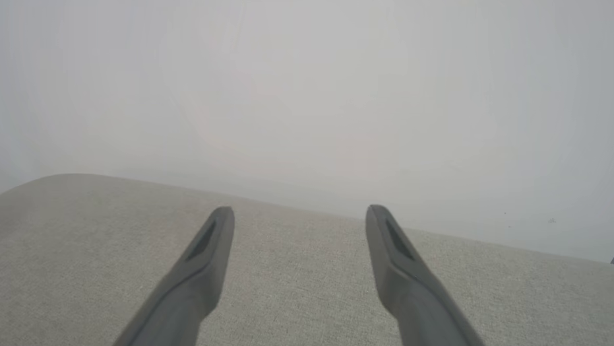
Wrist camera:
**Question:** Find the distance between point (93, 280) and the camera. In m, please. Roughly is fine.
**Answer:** 0.32

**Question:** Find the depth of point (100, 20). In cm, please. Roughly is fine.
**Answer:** 54

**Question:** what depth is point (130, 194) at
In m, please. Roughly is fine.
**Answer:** 0.48

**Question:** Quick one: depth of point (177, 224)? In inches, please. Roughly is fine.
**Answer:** 16

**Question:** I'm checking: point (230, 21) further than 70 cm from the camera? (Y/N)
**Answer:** N

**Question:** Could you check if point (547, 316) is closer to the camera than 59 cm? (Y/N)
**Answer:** Y

